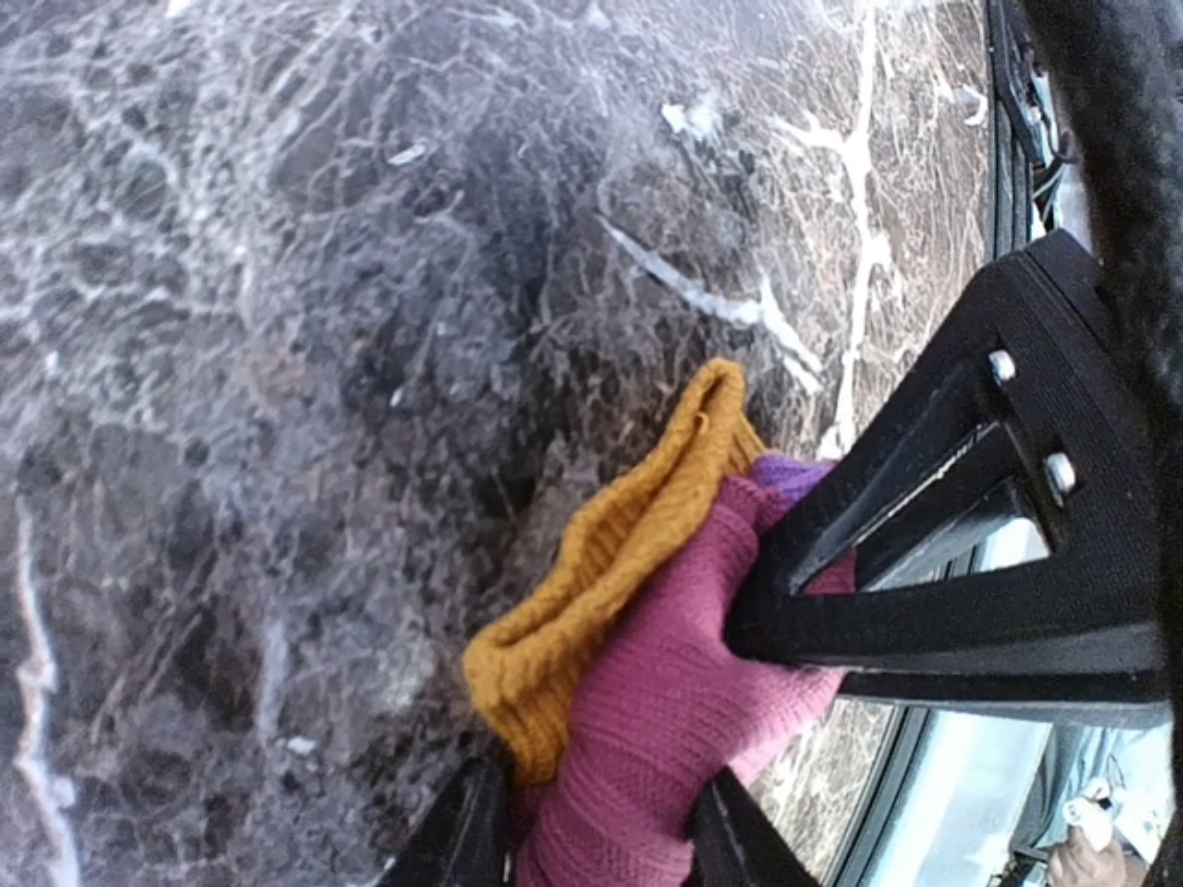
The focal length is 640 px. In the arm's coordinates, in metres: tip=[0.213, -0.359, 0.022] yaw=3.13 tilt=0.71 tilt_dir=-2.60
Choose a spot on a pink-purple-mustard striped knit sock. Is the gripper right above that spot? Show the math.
Pink-purple-mustard striped knit sock: at (671, 710)
Spot straight below the gripper: (589, 776)
Gap right in the picture: about 0.005 m
Gap up in the picture: about 0.015 m
Picture right, in the arm's axes = (cos(yaw), sin(yaw)) = (cos(3.13), sin(3.13)) = (-1.000, 0.012)
Picture up, in the arm's axes = (-sin(yaw), cos(yaw)) = (-0.012, -1.000)
Move = gap right * picture right + gap up * picture up = 0.005 * (-1.000, 0.012) + 0.015 * (-0.012, -1.000) = (-0.005, -0.015) m
Goal = tip + move = (0.213, -0.359) + (-0.005, -0.015) = (0.208, -0.374) m
Distance to move = sqrt((-0.005)^2 + (-0.015)^2) = 0.016 m
Lined up (within 0.02 m)? 0.016 < 0.02, so yes
